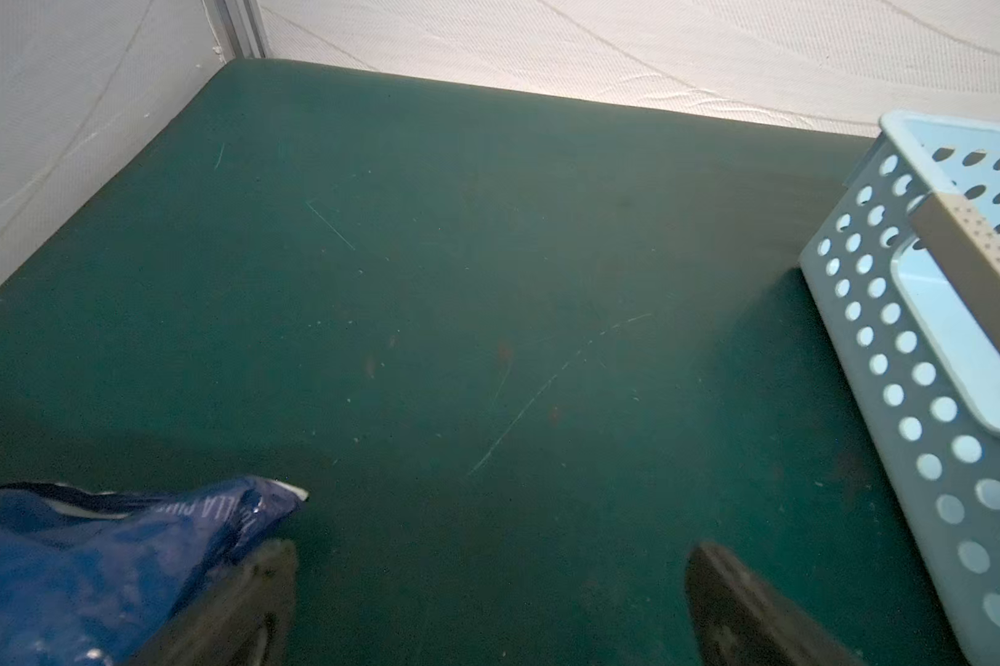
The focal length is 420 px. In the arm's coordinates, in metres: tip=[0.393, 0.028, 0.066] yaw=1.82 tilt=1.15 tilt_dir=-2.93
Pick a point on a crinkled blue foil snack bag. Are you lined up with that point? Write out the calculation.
Crinkled blue foil snack bag: pixel (66, 581)
Spot straight below the gripper: (480, 606)
Offset right in the picture: about -0.098 m
Offset up in the picture: about -0.002 m
Picture right, in the arm's axes = (cos(yaw), sin(yaw)) = (cos(1.82), sin(1.82)) = (-0.247, 0.969)
Picture up, in the arm's axes = (-sin(yaw), cos(yaw)) = (-0.969, -0.247)
Move = offset right * picture right + offset up * picture up = -0.098 * (-0.247, 0.969) + (-0.002) * (-0.969, -0.247) = (0.026, -0.094) m
New position = tip + move = (0.393, 0.028) + (0.026, -0.094) = (0.419, -0.066) m
Length of the move = sqrt(0.026^2 + (-0.094)^2) = 0.098 m
Lined up (within 0.02 m)? 0.098 >= 0.02, so no
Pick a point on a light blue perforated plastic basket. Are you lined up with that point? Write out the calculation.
Light blue perforated plastic basket: pixel (962, 423)
Spot straight below the gripper: (480, 606)
Offset right in the picture: about 0.167 m
Offset up in the picture: about 0.046 m
Picture right, in the arm's axes = (cos(yaw), sin(yaw)) = (cos(1.82), sin(1.82)) = (-0.247, 0.969)
Picture up, in the arm's axes = (-sin(yaw), cos(yaw)) = (-0.969, -0.247)
Move = offset right * picture right + offset up * picture up = 0.167 * (-0.247, 0.969) + 0.046 * (-0.969, -0.247) = (-0.086, 0.150) m
New position = tip + move = (0.393, 0.028) + (-0.086, 0.150) = (0.307, 0.178) m
Length of the move = sqrt((-0.086)^2 + 0.150^2) = 0.173 m
Lined up (within 0.02 m)? 0.173 >= 0.02, so no
